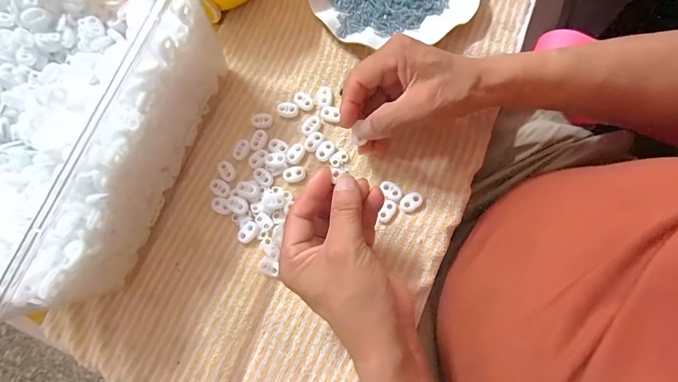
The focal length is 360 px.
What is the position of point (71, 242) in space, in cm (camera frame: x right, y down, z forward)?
(-20.0, 3.8, 26.7)

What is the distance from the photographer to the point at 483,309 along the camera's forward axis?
0.28 metres

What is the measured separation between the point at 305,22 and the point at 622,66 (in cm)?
30.2

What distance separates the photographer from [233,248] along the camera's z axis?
0.35 metres

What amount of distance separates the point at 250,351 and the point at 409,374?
0.15m

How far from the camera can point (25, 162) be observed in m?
0.31

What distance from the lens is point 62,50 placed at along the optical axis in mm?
344

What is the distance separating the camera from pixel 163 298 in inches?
13.45

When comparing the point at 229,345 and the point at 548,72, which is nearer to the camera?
the point at 548,72

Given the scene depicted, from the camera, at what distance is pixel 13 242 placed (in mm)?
264

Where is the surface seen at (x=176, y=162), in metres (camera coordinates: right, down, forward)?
(-0.158, -0.028, 0.346)

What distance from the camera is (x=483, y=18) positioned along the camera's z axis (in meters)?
0.38

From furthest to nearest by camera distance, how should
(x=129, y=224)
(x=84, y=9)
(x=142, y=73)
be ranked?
1. (x=84, y=9)
2. (x=129, y=224)
3. (x=142, y=73)

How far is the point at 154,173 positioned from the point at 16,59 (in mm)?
165

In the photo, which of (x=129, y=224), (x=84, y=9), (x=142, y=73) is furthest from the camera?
(x=84, y=9)

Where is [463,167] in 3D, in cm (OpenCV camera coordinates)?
(11.9, -2.3, 34.0)

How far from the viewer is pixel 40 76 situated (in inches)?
12.91

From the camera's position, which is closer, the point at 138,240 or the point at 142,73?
the point at 142,73

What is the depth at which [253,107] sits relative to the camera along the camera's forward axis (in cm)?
38.2

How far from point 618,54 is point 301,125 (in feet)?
0.90

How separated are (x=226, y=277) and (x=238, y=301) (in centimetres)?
2.6

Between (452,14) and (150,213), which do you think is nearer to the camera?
(150,213)

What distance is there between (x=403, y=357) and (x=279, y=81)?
294 mm
